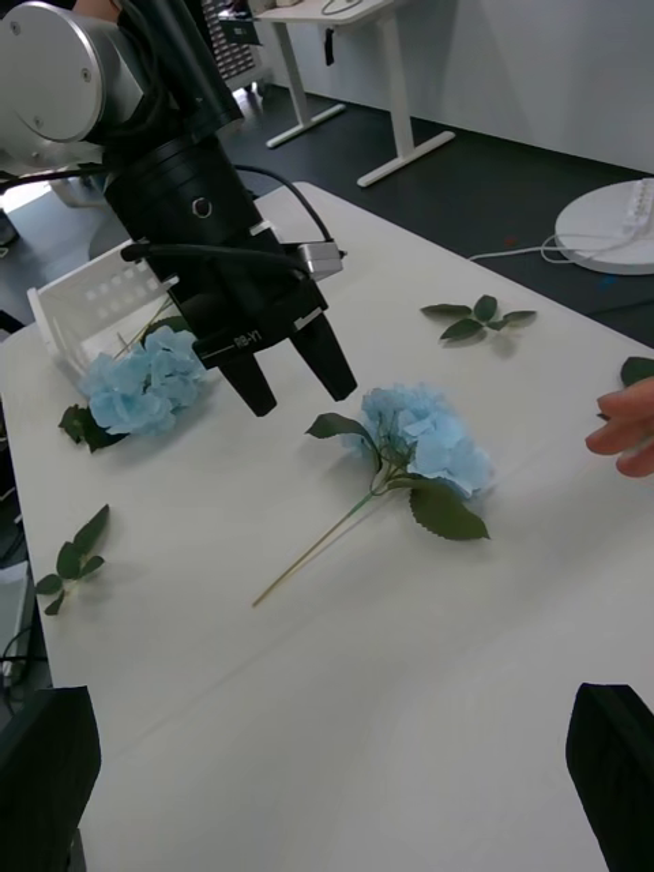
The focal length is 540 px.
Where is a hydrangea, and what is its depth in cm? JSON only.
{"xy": [150, 388], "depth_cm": 70.5}
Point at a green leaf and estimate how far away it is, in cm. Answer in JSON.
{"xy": [466, 329], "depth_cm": 68.9}
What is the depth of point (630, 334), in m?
1.606
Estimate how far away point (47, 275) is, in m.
3.210
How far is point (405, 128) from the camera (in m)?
2.605
